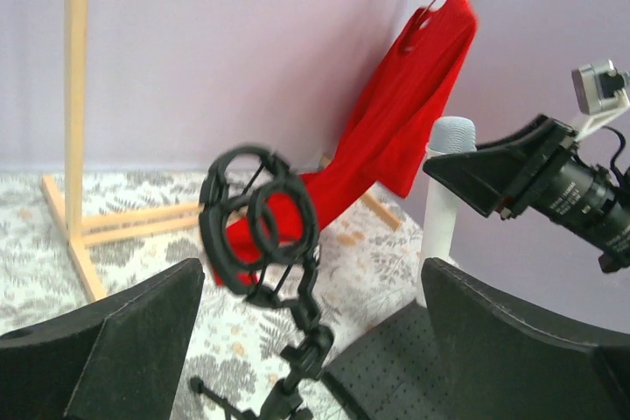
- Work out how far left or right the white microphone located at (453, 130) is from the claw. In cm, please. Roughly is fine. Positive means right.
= 13
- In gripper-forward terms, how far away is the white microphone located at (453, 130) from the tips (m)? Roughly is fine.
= 0.22
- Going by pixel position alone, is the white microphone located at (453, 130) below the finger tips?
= no
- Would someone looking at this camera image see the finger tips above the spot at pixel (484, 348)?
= yes
